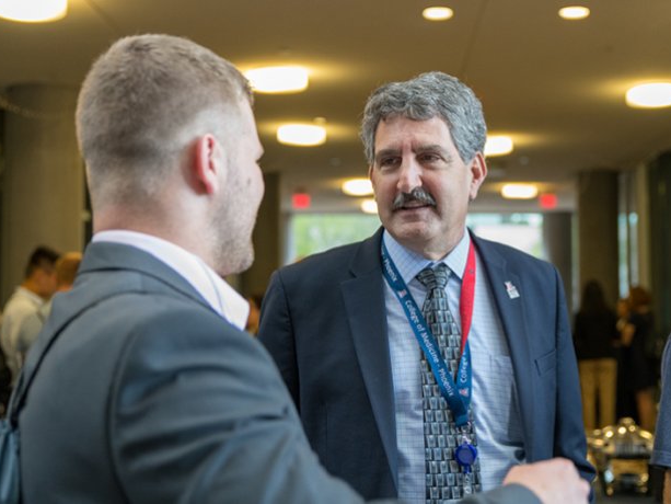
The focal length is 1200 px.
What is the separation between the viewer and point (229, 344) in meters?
1.26

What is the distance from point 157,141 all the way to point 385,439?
120 centimetres

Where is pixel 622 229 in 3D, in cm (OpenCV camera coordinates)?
(506, -40, 2119)

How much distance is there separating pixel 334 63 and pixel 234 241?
33.2 ft

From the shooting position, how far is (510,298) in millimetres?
2694

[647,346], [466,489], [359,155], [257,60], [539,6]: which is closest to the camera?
[466,489]

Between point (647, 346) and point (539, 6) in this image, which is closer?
point (539, 6)

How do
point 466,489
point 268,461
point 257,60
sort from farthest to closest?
point 257,60 → point 466,489 → point 268,461

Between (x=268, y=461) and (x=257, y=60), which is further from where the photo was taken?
(x=257, y=60)

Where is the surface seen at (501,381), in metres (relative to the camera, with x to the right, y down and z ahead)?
(0.36, 0.28, 2.61)

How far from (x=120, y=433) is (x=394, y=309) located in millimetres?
1531

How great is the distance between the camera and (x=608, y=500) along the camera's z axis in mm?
7401

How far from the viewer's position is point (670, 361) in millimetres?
2370

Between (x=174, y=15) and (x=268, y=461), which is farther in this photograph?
(x=174, y=15)

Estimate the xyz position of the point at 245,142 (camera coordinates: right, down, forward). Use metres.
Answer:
(-0.11, -0.14, 1.53)

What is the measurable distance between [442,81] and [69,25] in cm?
774

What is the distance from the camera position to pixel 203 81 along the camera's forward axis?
1.47 m

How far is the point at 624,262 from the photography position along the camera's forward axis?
21.4m

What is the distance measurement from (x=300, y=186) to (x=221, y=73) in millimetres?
21742

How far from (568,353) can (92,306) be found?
168cm

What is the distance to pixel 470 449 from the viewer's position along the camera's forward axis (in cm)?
247

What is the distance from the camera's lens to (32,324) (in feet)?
23.1

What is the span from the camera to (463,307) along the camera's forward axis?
2.65m
